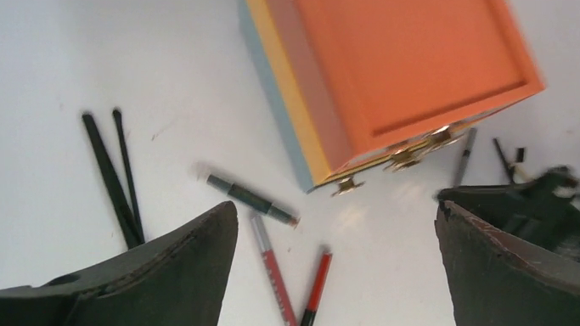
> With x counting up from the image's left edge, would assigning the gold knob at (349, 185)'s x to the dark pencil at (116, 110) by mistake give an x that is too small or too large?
Too large
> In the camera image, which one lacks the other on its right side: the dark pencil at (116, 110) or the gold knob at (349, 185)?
The gold knob
